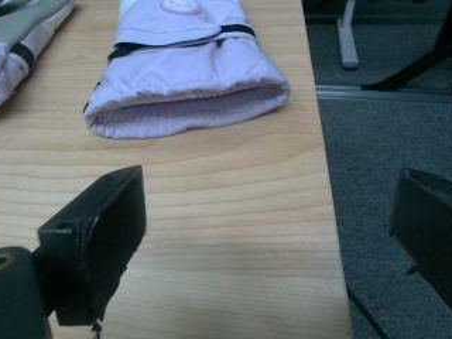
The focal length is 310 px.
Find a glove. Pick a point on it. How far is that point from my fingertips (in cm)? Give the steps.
Where the fingertips would meet: at (261, 187), depth: about 11.2 cm
Glove: at (189, 78), depth: about 16.9 cm
Forward = object depth - fingertip depth = 16.9 - 11.2 = 5.7 cm
Right of the fingertips: about -3.5 cm
Down from the fingertips: about -5.7 cm
Distance = sqrt(forward^2 + right^2 + down^2) = sqrt(5.7^2 + (-3.5)^2 + (-5.7)^2) = 8.8 cm
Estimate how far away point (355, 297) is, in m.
0.717
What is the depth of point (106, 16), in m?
0.324
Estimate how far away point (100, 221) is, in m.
0.068
